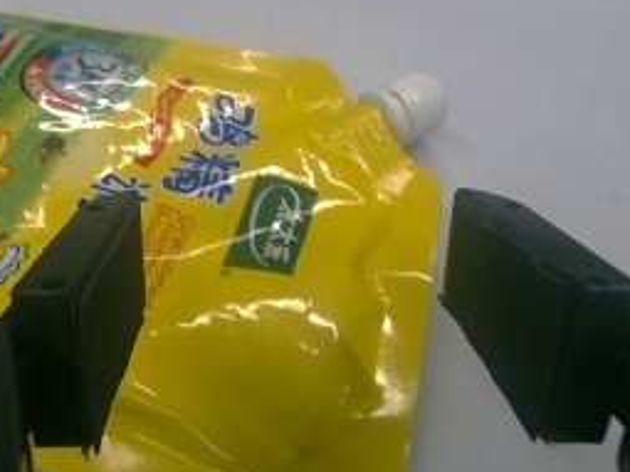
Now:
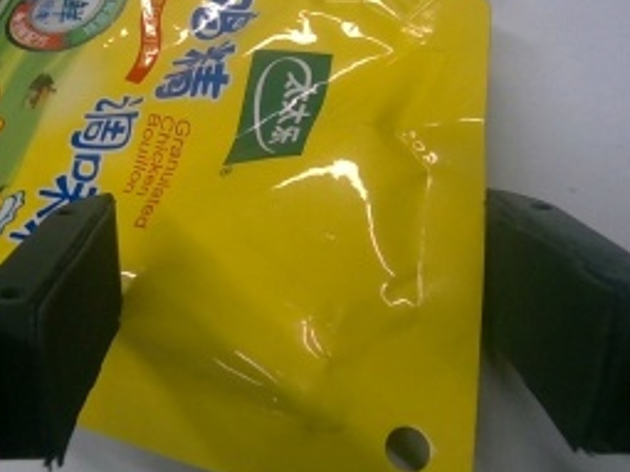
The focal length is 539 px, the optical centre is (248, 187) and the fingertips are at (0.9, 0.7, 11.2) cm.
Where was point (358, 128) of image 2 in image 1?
[338, 263]
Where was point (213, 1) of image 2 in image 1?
[219, 111]
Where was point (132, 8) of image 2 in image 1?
[146, 96]
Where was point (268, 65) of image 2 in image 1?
[266, 187]
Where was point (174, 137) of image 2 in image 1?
[179, 229]
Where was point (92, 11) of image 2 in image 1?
[109, 87]
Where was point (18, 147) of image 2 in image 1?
[24, 199]
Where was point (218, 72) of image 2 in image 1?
[223, 182]
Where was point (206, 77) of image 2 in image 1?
[212, 183]
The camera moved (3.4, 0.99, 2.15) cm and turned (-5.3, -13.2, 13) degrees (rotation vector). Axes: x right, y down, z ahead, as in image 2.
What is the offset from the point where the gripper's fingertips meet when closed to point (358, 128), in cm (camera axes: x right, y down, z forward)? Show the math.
In image 1: (338, 263)
Lens distortion: small
Corrected for the turn = (338, 263) rotated by (5.3, 13.2, -13) degrees = (482, 178)
Parallax in x = 482 − 358 = 124 px
Pixels from centre = 482 − 248 = 234 px
Depth = (focal length × move right − pixels from centre × move ahead) / parallax = (539 × 3.4 − 234 × 2.15) / 124 = (1832.6 − 503.1) / 124 = 1329.5 / 124 = 10.7 cm
Right of the camera = (x − centre x) × depth / focal length = (358 − 248) × 10.7 / 539 = 2.2 cm
Down from the camera = (y − centre y) × depth / focal length = (128 − 187) × 10.7 / 539 = -1.2 cm
Offset = (right, down, depth) − fingertips = (2.2, -1.2, 10.7) − (0.9, 0.7, 11.2) = (1.3, -1.9, -0.5) cm
Would closing now pinch that exact spot? no
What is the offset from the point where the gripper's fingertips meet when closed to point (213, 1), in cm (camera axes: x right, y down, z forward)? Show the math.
In image 1: (219, 111)
Lens distortion: small
Corrected for the turn = (219, 111) rotated by (5.3, 13.2, -13) degrees = (321, 53)
Parallax in x = 321 − 213 = 108 px
Pixels from centre = 321 − 248 = 73 px
Depth = (focal length × move right − pixels from centre × move ahead) / parallax = (539 × 3.4 − 73 × 2.15) / 108 = (1832.6 − 156.95) / 108 = 1675.65 / 108 = 15.5 cm
Right of the camera = (x − centre x) × depth / focal length = (213 − 248) × 15.5 / 539 = -1.0 cm
Down from the camera = (y − centre y) × depth / focal length = (1 − 187) × 15.5 / 539 = -5.3 cm
Offset = (right, down, depth) − fingertips = (-1.0, -5.3, 15.5) − (0.9, 0.7, 11.2) = (-1.9, -6.0, 4.3) cm
Would closing now pinch that exact spot? no
